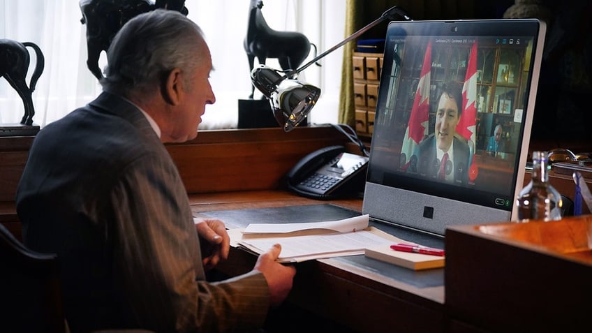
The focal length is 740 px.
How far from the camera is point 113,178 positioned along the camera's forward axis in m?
1.21

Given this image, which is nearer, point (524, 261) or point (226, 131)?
point (524, 261)

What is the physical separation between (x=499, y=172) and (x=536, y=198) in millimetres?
317

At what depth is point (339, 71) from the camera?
108 inches

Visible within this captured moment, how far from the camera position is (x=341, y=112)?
8.61ft

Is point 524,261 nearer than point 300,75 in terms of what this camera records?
Yes

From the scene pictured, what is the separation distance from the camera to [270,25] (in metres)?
2.59

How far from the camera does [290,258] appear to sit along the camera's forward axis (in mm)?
1411

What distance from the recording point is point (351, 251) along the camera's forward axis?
147 cm

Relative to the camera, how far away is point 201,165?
229 centimetres

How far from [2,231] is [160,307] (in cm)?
28

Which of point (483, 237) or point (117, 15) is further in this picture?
point (117, 15)

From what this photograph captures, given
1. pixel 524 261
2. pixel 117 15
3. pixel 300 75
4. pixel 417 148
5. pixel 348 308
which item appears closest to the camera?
pixel 524 261

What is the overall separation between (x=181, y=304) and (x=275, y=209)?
31.8 inches

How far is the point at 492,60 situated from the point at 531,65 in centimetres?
10

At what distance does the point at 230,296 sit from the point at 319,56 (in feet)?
2.66

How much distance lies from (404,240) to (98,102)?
683 mm

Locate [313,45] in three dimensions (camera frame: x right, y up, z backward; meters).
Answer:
(0.06, 0.40, -2.45)

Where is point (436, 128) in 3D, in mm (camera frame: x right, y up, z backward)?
(312, 84, -1649)

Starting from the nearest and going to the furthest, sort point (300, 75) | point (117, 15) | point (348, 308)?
point (348, 308) → point (117, 15) → point (300, 75)

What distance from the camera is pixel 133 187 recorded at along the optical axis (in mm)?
1207

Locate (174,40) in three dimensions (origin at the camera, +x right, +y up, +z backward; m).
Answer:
(-0.22, 0.23, -1.38)

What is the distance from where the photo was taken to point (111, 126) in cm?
132
